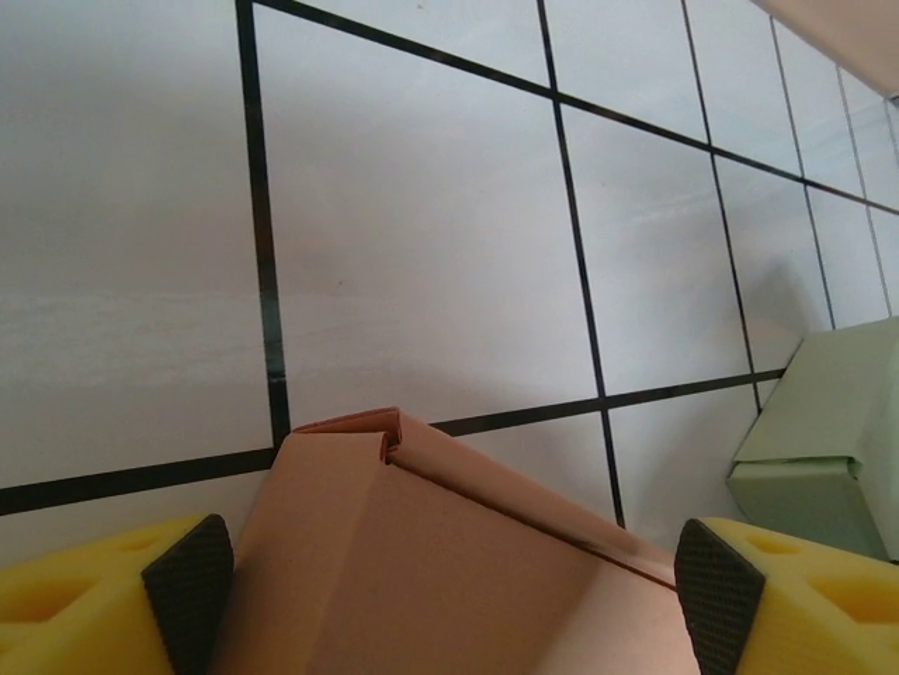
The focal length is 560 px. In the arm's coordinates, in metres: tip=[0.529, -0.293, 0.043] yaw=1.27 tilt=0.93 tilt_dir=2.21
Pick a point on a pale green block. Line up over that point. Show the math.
Pale green block: pixel (822, 436)
Where the gripper would land: (364, 530)
Offset right in the image: about 0.162 m
Offset up in the image: about 0.024 m
Image right, in the arm's axes = (cos(yaw), sin(yaw)) = (cos(1.27), sin(1.27)) = (0.296, 0.955)
Image up, in the arm's axes = (-sin(yaw), cos(yaw)) = (-0.955, 0.296)
Move = offset right * image right + offset up * image up = 0.162 * (0.296, 0.955) + 0.024 * (-0.955, 0.296) = (0.025, 0.162) m
Target = tip + move = (0.529, -0.293) + (0.025, 0.162) = (0.554, -0.131) m
Distance to move = sqrt(0.025^2 + 0.162^2) = 0.164 m
Already lined up (within 0.02 m)? 0.164 >= 0.02, so no
